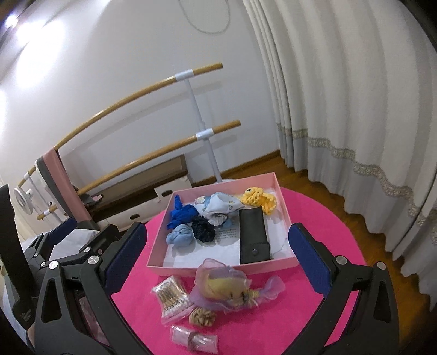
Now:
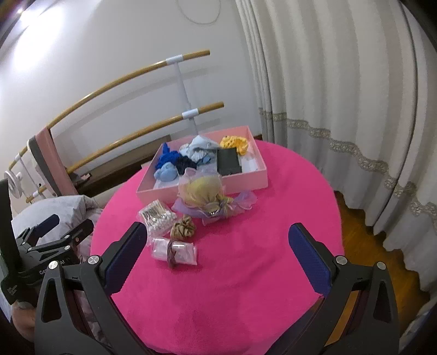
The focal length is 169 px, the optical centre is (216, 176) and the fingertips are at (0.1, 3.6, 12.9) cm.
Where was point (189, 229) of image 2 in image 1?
[209, 319]
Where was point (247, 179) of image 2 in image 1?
[275, 265]
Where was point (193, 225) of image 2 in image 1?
[213, 314]
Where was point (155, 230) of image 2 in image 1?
[172, 314]
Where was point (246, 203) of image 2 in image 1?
[273, 293]
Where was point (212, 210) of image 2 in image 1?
[235, 304]
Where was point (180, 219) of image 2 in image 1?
[200, 312]
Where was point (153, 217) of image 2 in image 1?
[169, 300]
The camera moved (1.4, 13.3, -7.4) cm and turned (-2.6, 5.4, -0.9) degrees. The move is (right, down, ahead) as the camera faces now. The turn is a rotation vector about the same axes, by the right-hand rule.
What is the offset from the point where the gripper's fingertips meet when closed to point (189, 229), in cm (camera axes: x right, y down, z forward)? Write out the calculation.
Match in image 1: (209, 319)
Lens distortion: too large to triangulate
Depth by eye ≈ 29.0 cm
Right of the camera ≈ -4.9 cm
Down from the camera ≈ 9.5 cm
Offset = (right, down, depth) - fingertips = (-4.9, 9.5, 29.0) - (0.1, 3.6, 12.9) = (-5.0, 5.9, 16.1) cm
Between the fingers? no
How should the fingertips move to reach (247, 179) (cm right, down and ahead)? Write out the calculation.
Match in image 1: (275, 265)
Lens distortion: too large to triangulate
Depth by eye ≈ 33.5 cm
Right of the camera = (x - centre x) * depth / focal length = (247 - 216) * 33.5 / 169 = 6.1 cm
Down from the camera = (y - centre y) * depth / focal length = (179 - 176) * 33.5 / 169 = 0.6 cm
Offset = (right, down, depth) - fingertips = (6.1, 0.6, 33.5) - (0.1, 3.6, 12.9) = (6.0, -3.0, 20.6) cm
Between the fingers? no
